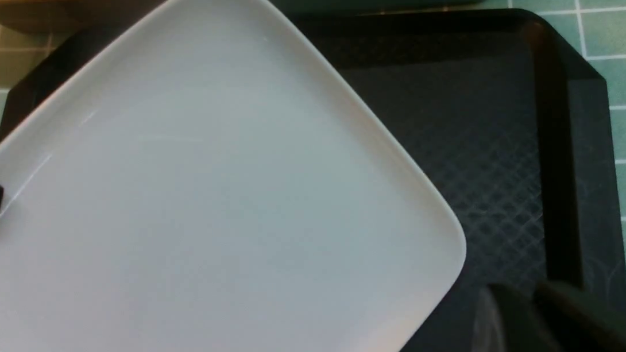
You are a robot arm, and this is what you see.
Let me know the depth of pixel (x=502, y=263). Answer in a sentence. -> Relative to the camera, pixel (x=502, y=263) sits at a depth of 33.7 centimetres.
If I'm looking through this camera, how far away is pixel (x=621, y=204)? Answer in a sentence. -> The distance between the lens and pixel (x=621, y=204) is 34.0 centimetres.
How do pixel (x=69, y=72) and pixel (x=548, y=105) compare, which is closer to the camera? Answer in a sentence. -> Comparing how far pixel (x=69, y=72) and pixel (x=548, y=105) are from the camera, the nearer is pixel (x=548, y=105).
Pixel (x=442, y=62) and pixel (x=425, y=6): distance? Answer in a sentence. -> The direct distance between pixel (x=442, y=62) and pixel (x=425, y=6) works out to 4.9 centimetres.
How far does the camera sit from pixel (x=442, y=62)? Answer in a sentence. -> The range from the camera to pixel (x=442, y=62) is 38.8 centimetres.
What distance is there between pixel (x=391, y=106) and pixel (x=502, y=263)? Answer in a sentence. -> In the real scene, pixel (x=391, y=106) and pixel (x=502, y=263) are separated by 13.6 centimetres, point to point.
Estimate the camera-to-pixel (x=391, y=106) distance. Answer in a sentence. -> Pixel (x=391, y=106) appears at a camera distance of 38.4 centimetres.
